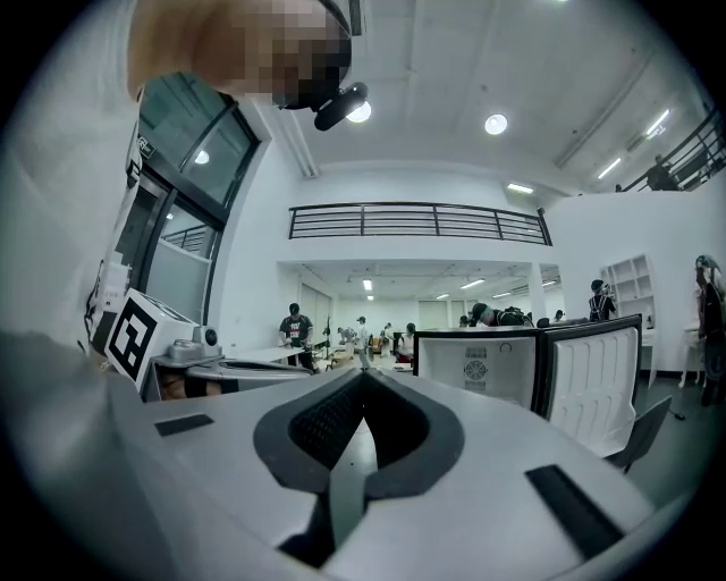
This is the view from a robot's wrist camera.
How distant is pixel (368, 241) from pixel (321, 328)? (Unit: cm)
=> Close to 335.3cm.
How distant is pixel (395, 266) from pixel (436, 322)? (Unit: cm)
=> Close to 284.3cm.
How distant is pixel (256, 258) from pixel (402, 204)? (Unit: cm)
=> Close to 290.5cm.
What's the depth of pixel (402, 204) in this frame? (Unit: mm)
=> It's about 3286mm away.
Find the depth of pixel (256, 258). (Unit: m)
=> Somewhere near 2.529m.
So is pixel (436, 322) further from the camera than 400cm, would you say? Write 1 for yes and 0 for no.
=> 1
